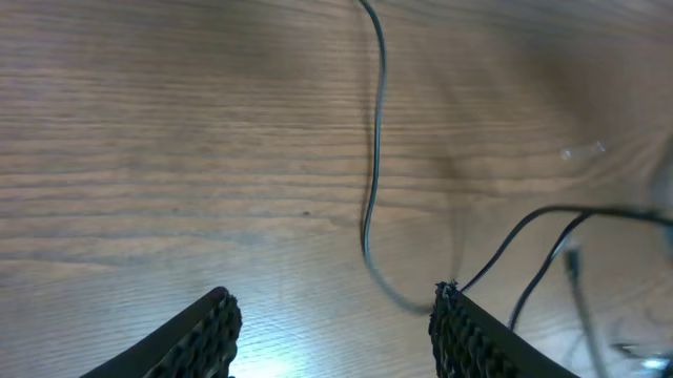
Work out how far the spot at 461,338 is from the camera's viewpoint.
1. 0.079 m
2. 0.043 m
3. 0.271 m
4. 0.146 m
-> 1.
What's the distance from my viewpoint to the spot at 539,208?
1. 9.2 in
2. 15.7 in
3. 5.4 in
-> 2.
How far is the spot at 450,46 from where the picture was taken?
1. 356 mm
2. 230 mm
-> 1.
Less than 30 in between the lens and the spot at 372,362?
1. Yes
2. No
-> 1.
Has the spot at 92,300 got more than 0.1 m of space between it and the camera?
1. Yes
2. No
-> 1.
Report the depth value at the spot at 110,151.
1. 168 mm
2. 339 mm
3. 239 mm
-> 3.
